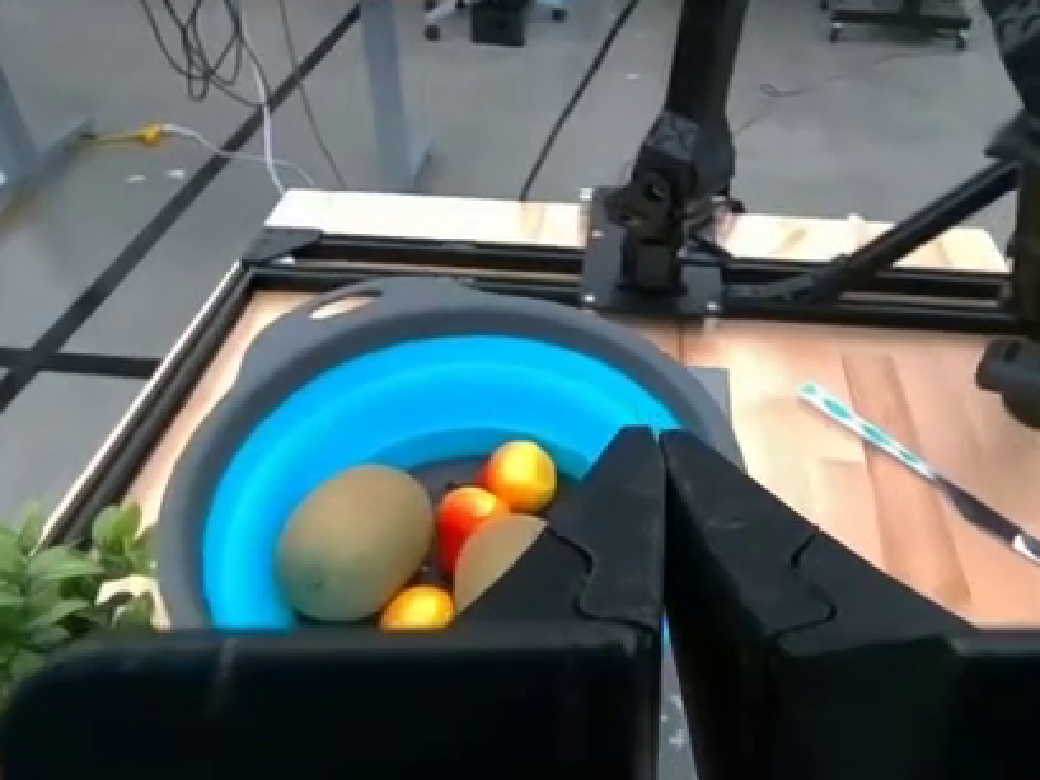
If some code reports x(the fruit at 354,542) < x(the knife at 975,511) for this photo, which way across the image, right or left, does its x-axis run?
right
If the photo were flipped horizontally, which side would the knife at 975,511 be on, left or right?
left
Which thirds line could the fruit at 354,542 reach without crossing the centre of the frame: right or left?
left
